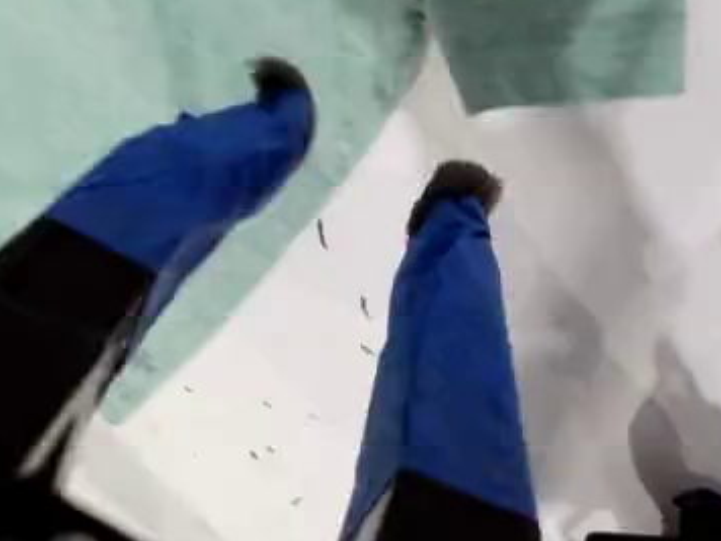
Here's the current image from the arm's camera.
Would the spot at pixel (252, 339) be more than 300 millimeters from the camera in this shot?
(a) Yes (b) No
(a) Yes
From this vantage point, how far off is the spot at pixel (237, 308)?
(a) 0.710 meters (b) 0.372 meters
(b) 0.372 meters
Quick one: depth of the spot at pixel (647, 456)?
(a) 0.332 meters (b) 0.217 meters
(a) 0.332 meters
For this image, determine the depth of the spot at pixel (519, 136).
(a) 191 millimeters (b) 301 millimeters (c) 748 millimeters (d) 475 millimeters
(b) 301 millimeters
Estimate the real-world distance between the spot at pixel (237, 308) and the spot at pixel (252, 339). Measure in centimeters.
1.4 centimeters
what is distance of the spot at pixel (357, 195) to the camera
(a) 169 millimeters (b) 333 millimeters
(b) 333 millimeters
